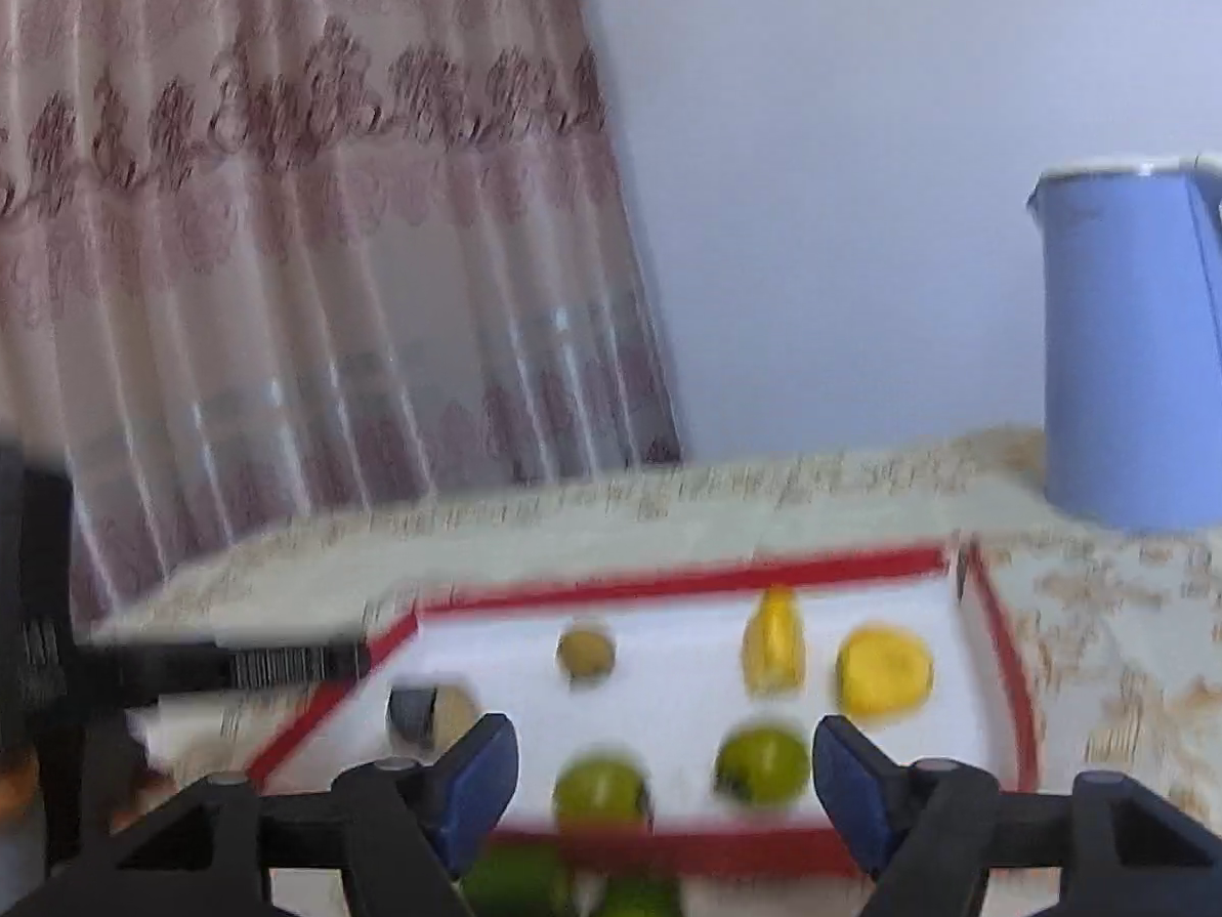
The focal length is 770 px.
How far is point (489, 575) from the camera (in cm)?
56.1
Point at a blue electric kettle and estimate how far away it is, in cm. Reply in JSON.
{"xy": [1150, 404], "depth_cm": 38.4}
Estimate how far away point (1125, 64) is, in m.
0.72
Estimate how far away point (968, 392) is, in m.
1.11
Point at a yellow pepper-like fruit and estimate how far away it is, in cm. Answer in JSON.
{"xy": [775, 650], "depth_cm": 32.4}
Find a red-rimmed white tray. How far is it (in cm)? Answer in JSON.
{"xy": [673, 696], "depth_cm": 35.1}
